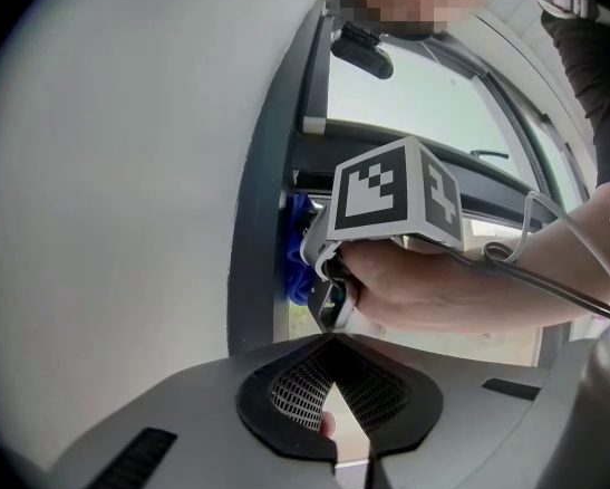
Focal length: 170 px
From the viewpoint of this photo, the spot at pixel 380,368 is 60 millimetres away.
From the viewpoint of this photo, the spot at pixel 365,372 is 70 millimetres away.
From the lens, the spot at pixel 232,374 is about 60 millimetres away.
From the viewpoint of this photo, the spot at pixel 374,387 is 63 millimetres away.
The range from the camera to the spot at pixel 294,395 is 67 millimetres.
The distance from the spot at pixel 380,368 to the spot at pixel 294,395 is 44 millimetres.
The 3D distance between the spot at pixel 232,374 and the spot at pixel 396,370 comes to 71 millimetres.
